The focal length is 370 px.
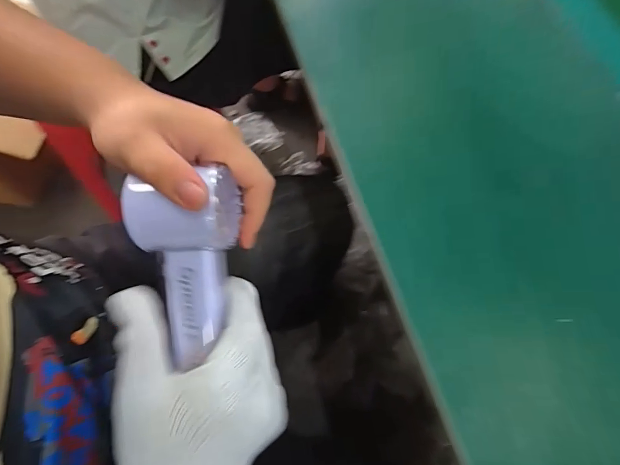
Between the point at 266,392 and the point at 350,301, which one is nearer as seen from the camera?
the point at 266,392

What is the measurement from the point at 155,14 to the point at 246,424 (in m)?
0.517

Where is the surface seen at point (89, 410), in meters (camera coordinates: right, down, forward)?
(-0.160, 0.129, 0.271)

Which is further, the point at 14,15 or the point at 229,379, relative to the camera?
the point at 14,15

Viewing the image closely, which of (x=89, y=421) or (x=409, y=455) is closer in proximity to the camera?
(x=89, y=421)

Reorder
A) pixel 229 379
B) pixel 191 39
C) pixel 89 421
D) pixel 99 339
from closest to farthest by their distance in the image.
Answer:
pixel 229 379 < pixel 89 421 < pixel 99 339 < pixel 191 39

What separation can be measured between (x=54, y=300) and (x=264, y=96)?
102.6 centimetres

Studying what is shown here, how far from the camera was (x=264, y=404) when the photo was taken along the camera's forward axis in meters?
0.239

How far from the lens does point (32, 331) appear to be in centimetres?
26.2

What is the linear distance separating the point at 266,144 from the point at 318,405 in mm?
744

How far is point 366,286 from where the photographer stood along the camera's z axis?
3.078ft

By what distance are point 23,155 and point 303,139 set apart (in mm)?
711

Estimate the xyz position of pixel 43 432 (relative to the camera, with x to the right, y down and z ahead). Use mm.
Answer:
(-172, 129, 241)

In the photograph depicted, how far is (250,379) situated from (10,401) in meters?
0.158

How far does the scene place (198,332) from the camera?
9.77 inches

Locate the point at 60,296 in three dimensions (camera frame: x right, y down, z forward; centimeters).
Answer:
(-19.9, 5.1, 29.9)

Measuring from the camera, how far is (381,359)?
880 millimetres

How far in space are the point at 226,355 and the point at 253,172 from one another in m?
0.115

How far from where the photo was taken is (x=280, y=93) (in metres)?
1.185

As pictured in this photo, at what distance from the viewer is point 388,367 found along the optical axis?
87.1cm

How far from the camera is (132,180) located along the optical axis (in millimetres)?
235

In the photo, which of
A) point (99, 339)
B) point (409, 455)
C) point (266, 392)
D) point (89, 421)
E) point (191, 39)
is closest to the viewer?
point (266, 392)

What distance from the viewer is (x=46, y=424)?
0.243 m
